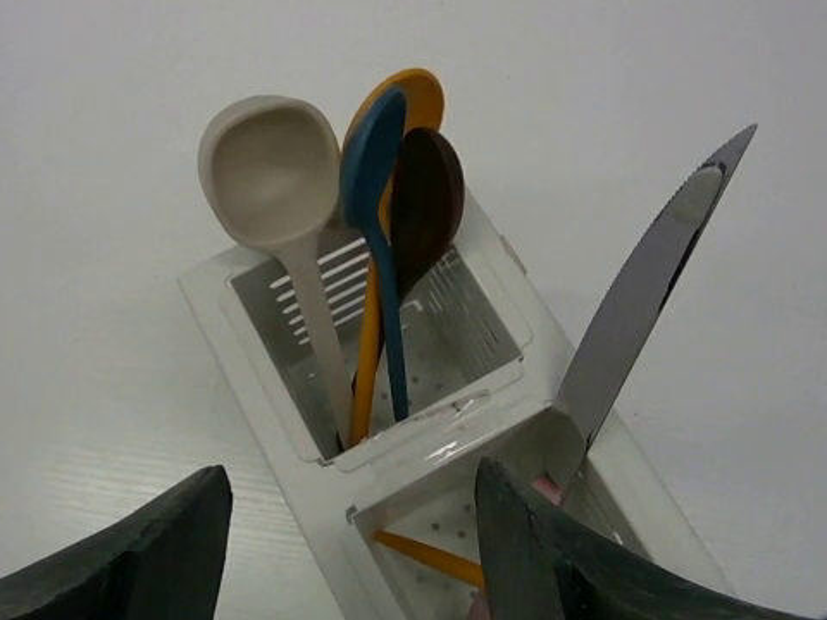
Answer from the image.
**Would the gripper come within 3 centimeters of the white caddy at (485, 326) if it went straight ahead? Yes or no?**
no

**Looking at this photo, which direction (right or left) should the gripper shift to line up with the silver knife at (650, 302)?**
right

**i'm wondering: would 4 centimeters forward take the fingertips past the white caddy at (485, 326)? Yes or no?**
no

